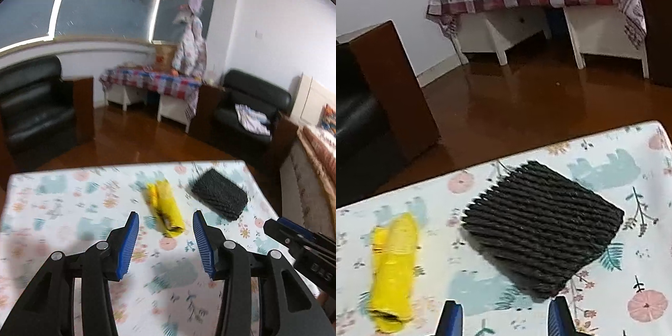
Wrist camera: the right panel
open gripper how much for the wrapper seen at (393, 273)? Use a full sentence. The true width of the wrapper seen at (393, 273) is 3.1 centimetres.
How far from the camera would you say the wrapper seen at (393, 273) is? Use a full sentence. The camera is separated from the wrapper seen at (393, 273) by 23.6 centimetres.
